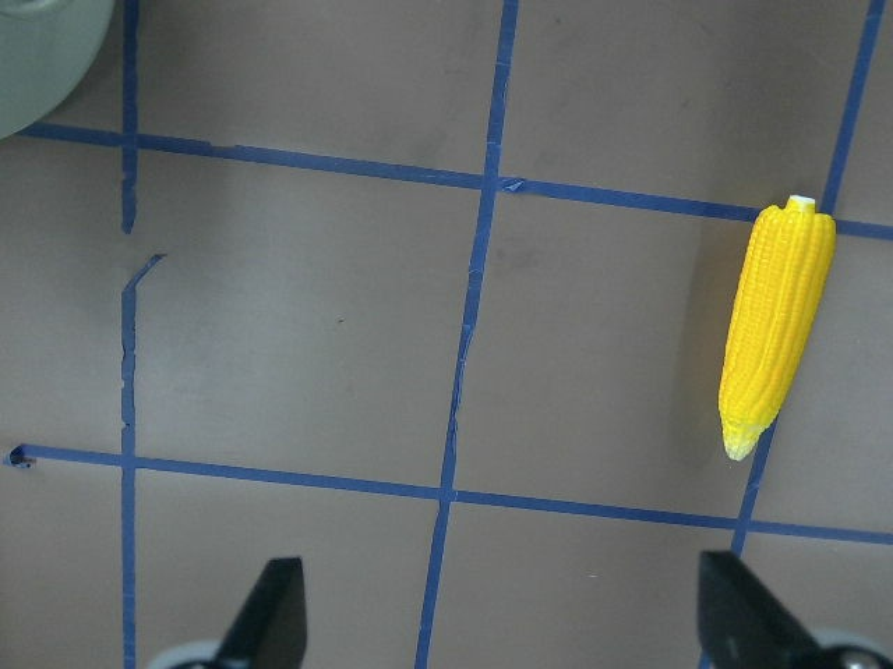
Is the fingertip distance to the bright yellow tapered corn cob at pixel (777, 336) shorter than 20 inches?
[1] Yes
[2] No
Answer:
[1]
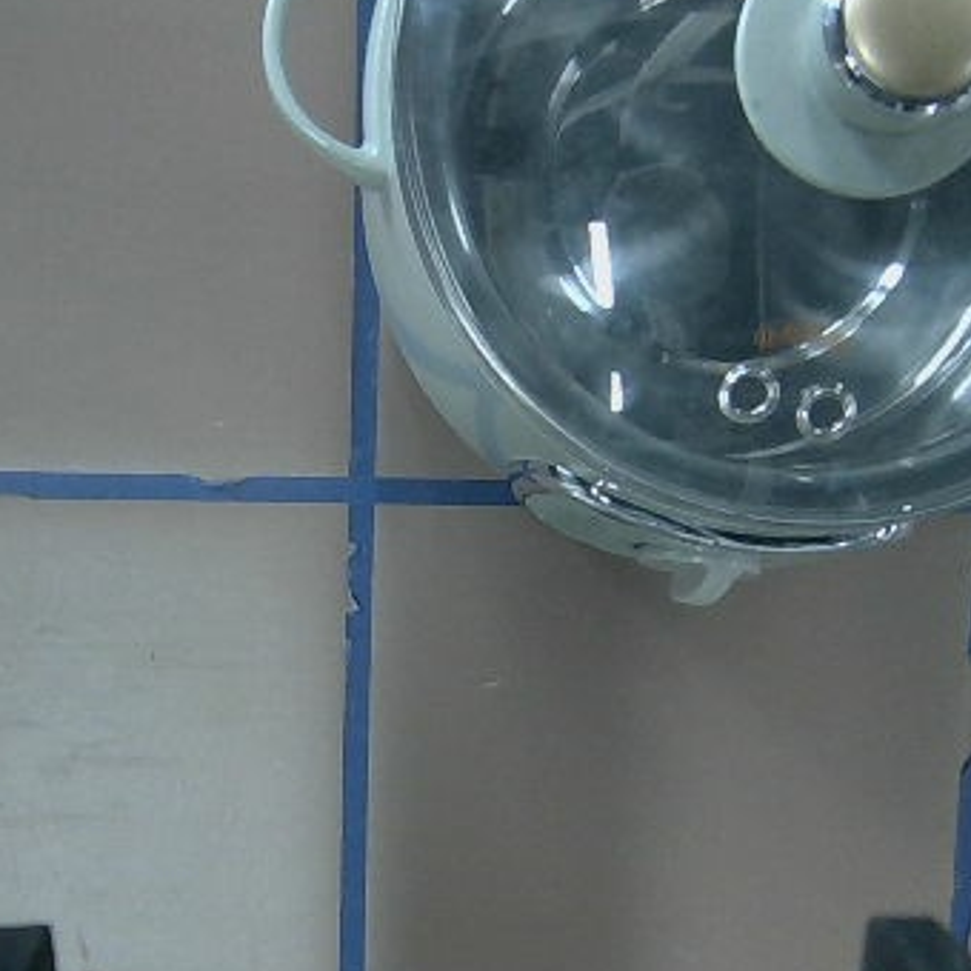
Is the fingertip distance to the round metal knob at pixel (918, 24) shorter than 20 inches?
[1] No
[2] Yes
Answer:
[2]
